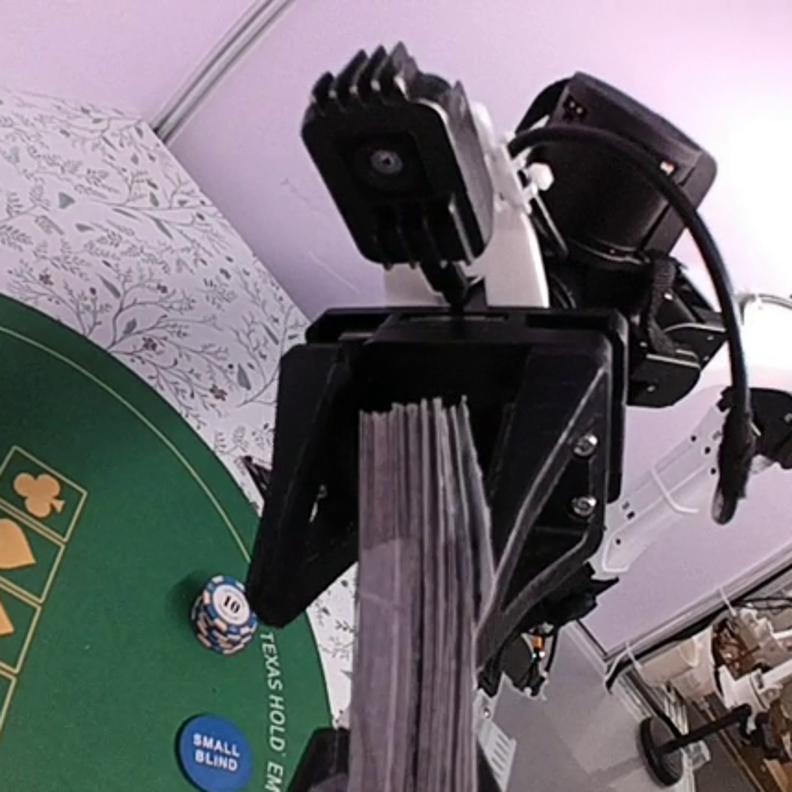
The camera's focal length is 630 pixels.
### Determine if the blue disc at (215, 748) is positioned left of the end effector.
Yep.

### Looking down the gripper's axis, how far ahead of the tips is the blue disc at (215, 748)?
About 14.7 centimeters.

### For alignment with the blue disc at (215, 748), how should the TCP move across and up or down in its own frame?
10.1 centimeters left, 20.8 centimeters down.

